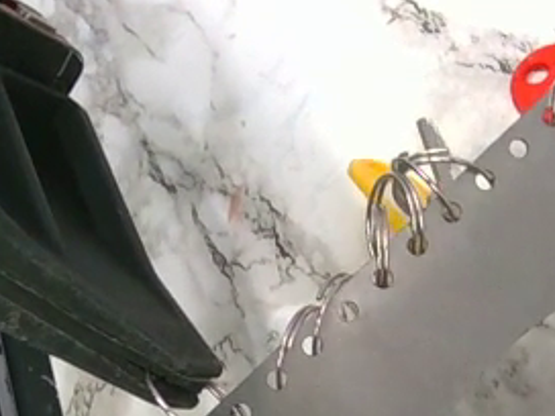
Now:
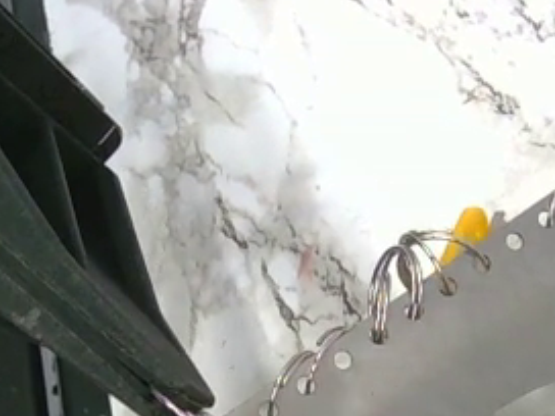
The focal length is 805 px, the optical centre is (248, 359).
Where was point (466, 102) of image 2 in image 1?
[390, 22]
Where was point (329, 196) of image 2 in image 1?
[256, 132]
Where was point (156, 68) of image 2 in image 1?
[70, 0]
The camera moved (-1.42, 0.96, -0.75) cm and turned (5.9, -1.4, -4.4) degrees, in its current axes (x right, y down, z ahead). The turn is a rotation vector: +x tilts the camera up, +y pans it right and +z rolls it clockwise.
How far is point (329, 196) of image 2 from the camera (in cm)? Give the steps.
In image 1: (256, 132)
Lens distortion: small
With the camera's turn undone = (256, 132) rotated by (-5.9, 1.4, 4.4) degrees = (289, 221)
Shift in x = 289 - 329 = -40 px
Pixels from centre = 289 - 248 = 41 px
Depth = (focal length * move right - pixels from centre * move ahead) / shift = (805 * (-1.42) - 41 * (-0.75)) / (-40) = (-1143.1 - (-30.75)) / (-40) = -1112.35 / (-40) = 27.8 cm
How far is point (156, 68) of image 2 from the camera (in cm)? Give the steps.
In image 1: (70, 0)
Lens distortion: small
With the camera's turn undone = (70, 0) rotated by (-5.9, 1.4, 4.4) degrees = (121, 86)
Shift in x = 121 - 156 = -35 px
Pixels from centre = 121 - 248 = -127 px
Depth = (focal length * move right - pixels from centre * move ahead) / shift = (805 * (-1.42) - (-127) * (-0.75)) / (-35) = (-1143.1 - 95.25) / (-35) = -1238.35 / (-35) = 35.4 cm
